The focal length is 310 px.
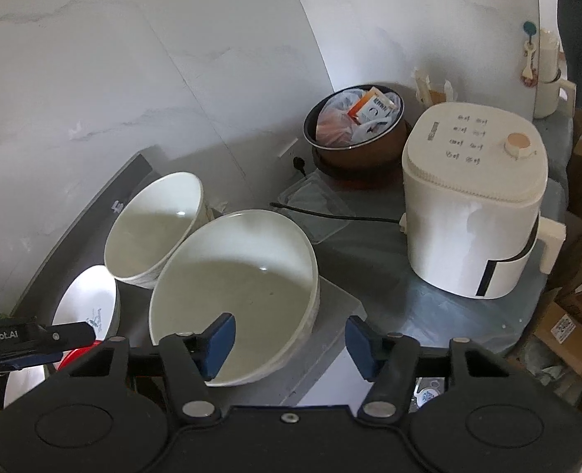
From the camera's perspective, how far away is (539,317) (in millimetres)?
399

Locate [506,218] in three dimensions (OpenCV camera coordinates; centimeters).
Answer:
(24.8, -2.3, 29.0)

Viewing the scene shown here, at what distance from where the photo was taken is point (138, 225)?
380 millimetres

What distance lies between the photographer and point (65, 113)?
41.1 cm

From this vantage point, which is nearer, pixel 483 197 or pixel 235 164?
pixel 483 197

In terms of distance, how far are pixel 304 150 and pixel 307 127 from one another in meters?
0.207

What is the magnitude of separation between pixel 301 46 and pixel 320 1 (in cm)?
14.4

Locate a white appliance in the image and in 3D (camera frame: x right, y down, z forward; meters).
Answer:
(474,197), at (0.203, -0.045, 0.294)

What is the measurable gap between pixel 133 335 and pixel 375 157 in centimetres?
54.1

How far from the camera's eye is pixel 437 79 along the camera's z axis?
59.1 cm

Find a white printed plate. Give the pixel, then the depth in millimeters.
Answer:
[87, 300], 403 millimeters

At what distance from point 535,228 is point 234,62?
2.228 ft

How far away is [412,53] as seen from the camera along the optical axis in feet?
1.907

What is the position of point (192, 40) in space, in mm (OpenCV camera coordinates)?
(-207, -413, 524)

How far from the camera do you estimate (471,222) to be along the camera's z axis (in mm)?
321

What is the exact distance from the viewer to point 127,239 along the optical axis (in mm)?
365

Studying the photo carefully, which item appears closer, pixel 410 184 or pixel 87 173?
pixel 410 184

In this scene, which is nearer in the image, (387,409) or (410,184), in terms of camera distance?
(387,409)

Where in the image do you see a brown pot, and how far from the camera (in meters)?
(358, 133), 0.600 meters
